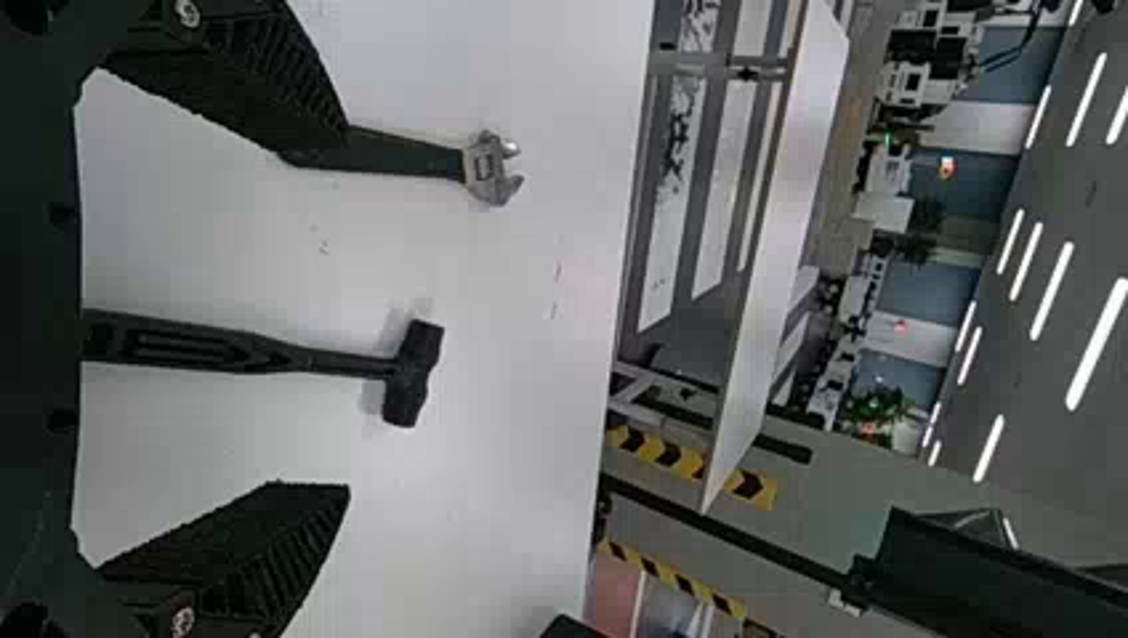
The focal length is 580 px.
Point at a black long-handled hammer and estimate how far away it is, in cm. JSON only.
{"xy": [131, 338], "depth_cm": 23.3}
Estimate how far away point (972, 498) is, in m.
2.463
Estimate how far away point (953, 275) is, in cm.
1125.6
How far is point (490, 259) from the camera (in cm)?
44.4
